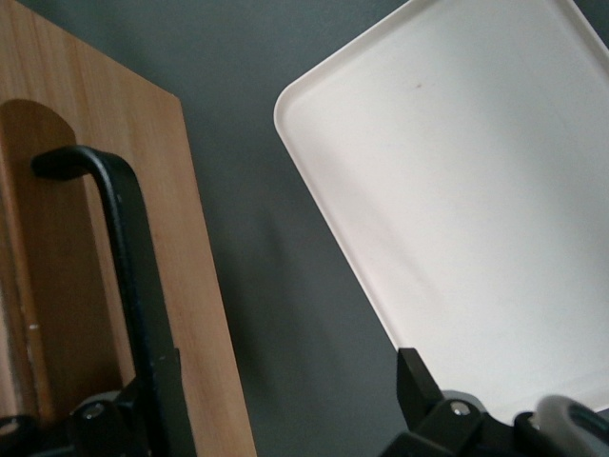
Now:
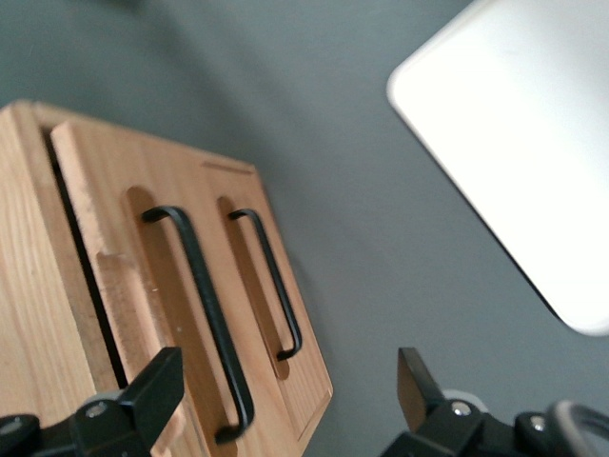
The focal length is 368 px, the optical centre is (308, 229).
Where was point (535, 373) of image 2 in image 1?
out of view
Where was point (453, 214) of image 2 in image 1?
[344, 282]
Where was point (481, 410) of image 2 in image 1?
on the gripper
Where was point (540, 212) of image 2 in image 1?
[446, 300]
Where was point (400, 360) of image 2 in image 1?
on the gripper
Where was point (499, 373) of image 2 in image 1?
out of view
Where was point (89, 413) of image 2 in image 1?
on the gripper
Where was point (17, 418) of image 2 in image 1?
on the gripper
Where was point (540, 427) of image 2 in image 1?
on the gripper
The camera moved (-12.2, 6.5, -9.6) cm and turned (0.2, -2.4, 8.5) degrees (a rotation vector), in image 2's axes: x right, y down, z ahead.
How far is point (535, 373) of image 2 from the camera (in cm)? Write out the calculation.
In image 1: out of view, so can't triangulate
Estimated depth: about 43.3 cm
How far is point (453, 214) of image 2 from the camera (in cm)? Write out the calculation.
In image 1: (344, 282)
Lens distortion: small
Without the rotation = (344, 282) rotated by (-0.2, 2.4, -8.5) degrees = (367, 277)
Shift in x = 367 - 453 = -86 px
Pixels from centre = 367 - 308 = 59 px
Depth = (focal length * move right - pixels from centre * move ahead) / shift = (368 * (-12.2) - 59 * (-9.6)) / (-86) = (-4489.6 - (-566.4)) / (-86) = -3923.2 / (-86) = 45.6 cm
